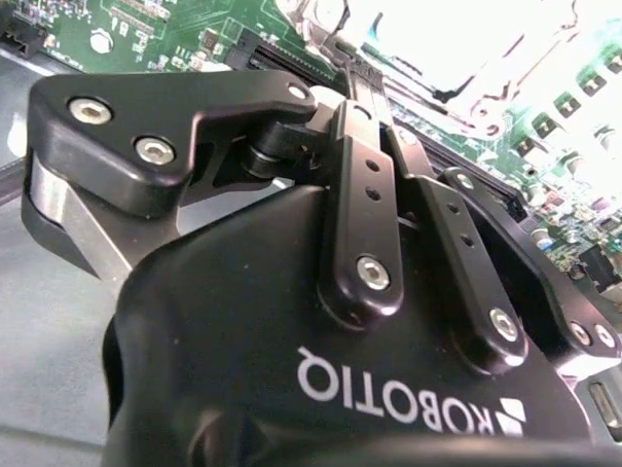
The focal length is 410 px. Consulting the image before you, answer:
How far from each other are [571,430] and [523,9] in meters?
0.123

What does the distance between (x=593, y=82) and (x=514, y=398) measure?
138 mm

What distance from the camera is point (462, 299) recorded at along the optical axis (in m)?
0.071

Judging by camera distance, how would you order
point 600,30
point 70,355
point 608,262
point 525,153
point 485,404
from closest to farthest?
point 485,404, point 70,355, point 600,30, point 525,153, point 608,262

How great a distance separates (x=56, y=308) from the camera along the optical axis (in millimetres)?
100

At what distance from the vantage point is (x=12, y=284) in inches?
3.85

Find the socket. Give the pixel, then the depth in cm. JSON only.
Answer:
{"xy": [442, 50], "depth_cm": 13.9}

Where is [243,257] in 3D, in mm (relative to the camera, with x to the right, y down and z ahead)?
(-11, 4, 64)

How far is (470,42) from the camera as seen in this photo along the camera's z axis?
136mm

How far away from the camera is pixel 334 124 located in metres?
0.105

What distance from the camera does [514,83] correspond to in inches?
5.84

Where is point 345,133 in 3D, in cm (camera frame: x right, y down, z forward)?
(0.8, -2.4, 9.9)

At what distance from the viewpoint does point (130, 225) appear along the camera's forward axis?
0.071 metres

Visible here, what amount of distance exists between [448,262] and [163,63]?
0.129 meters

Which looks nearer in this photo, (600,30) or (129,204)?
(129,204)

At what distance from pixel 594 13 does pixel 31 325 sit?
187mm

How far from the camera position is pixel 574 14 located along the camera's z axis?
5.17 inches

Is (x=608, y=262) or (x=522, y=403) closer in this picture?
(x=522, y=403)
